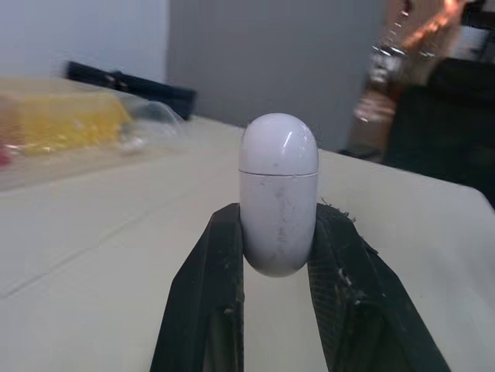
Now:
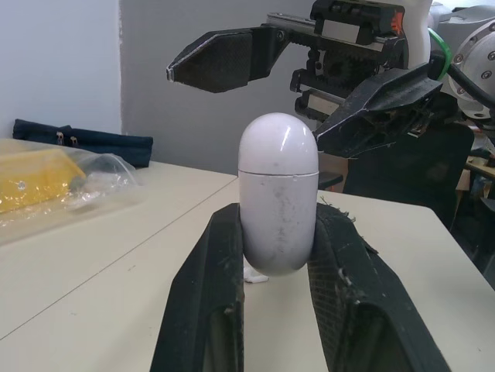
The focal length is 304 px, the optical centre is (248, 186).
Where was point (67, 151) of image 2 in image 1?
[118, 96]
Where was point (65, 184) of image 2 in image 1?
[116, 128]
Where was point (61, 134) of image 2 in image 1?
[112, 79]
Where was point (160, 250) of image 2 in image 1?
[204, 200]
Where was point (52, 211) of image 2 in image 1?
[104, 153]
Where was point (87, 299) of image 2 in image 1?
[140, 236]
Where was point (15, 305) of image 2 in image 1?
[79, 232]
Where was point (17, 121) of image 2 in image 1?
[71, 63]
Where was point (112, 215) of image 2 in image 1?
[158, 162]
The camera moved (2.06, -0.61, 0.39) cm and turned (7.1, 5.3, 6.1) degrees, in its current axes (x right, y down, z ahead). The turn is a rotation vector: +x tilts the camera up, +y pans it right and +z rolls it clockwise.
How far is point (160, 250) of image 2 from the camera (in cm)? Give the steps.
Match in image 1: (204, 200)
Lens distortion: small
Without the rotation = (204, 200) rotated by (-7.1, -5.3, -6.1) degrees = (178, 245)
Parallax in x = 178 − 160 = 18 px
Pixels from centre = 178 − 248 = -70 px
Depth = (focal length × move right − pixels from centre × move ahead) / parallax = (304 × 2.06 − (-70) × 0.39) / 18 = (626.24 − (-27.3)) / 18 = 653.54 / 18 = 36.3 cm
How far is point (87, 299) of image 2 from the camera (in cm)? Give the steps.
Match in image 1: (140, 236)
Lens distortion: small
Without the rotation = (140, 236) rotated by (-7.1, -5.3, -6.1) degrees = (112, 292)
Parallax in x = 112 − 87 = 25 px
Pixels from centre = 112 − 248 = -136 px
Depth = (focal length × move right − pixels from centre × move ahead) / parallax = (304 × 2.06 − (-136) × 0.39) / 25 = (626.24 − (-53.04)) / 25 = 679.28 / 25 = 27.2 cm
